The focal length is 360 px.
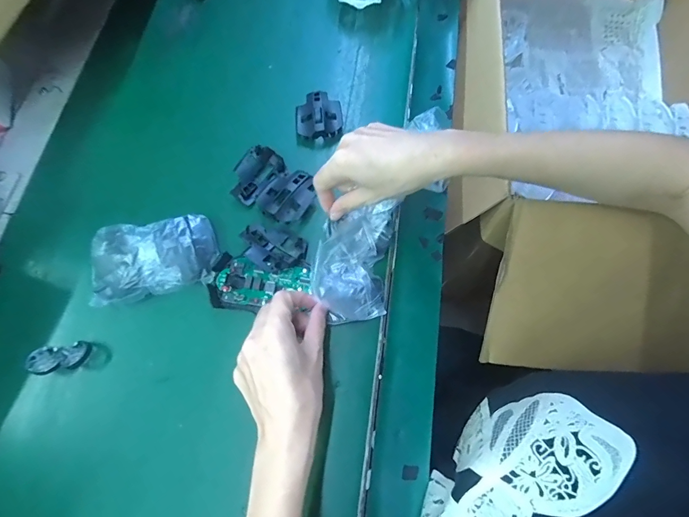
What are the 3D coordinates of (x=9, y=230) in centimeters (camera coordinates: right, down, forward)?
(-34.7, -2.9, 39.0)

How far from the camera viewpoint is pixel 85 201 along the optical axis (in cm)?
44.8

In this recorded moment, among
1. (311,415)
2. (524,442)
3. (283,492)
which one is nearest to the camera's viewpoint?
(524,442)

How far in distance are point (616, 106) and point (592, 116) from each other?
0.160 feet

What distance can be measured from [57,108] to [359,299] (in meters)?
0.418

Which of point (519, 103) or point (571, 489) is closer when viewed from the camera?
point (571, 489)

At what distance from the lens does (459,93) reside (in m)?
0.457

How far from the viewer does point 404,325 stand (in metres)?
0.360

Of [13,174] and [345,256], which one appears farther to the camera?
[13,174]

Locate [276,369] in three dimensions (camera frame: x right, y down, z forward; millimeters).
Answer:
(-51, 84, 276)

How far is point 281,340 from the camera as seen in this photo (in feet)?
0.922

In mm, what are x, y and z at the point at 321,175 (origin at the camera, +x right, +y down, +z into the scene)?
(-20, -74, 326)

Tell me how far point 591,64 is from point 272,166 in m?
0.617

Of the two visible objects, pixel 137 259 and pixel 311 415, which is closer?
pixel 311 415

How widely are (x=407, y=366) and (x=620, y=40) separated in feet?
2.415

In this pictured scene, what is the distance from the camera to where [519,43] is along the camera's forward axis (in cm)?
62.5

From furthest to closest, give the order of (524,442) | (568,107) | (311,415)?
(568,107) → (311,415) → (524,442)

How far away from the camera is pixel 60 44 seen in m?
0.458

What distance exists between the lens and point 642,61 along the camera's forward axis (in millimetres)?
638

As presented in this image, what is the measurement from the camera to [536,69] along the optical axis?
630 mm

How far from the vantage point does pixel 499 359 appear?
38.1 centimetres

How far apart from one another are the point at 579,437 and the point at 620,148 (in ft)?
0.669

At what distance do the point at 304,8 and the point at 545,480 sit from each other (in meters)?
0.568
